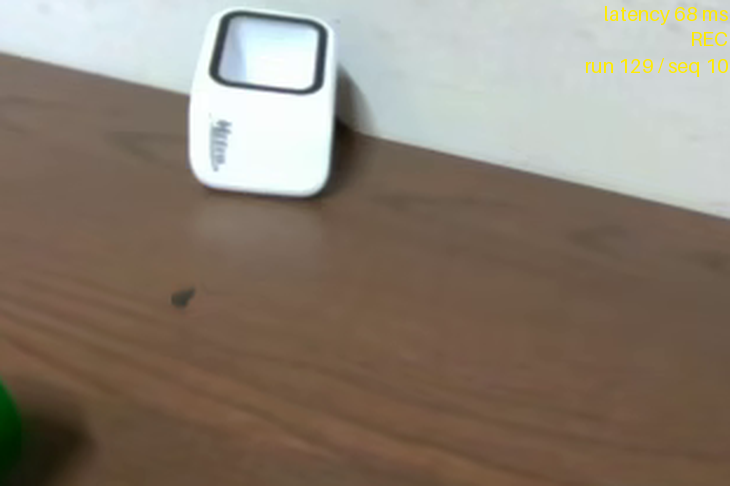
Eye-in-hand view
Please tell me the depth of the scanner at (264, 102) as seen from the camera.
around 47 cm
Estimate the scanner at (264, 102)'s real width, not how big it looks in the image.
around 9 cm
